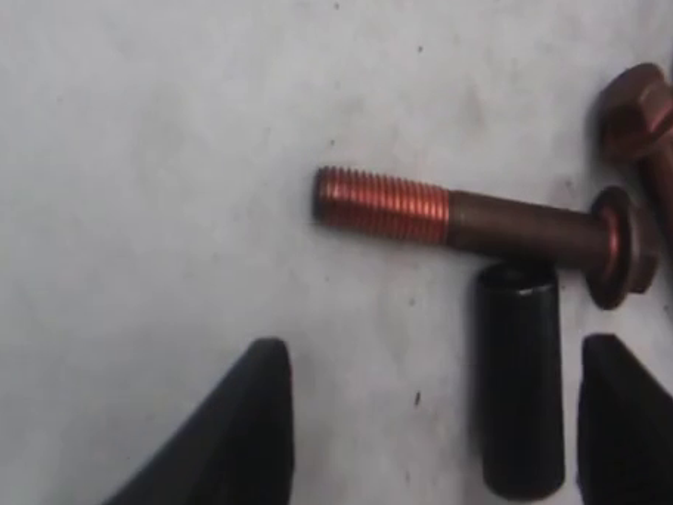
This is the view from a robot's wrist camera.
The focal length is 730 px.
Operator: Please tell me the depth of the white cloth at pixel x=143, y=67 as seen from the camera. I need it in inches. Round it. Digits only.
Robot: 4
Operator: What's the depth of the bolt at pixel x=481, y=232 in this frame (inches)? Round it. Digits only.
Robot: 5
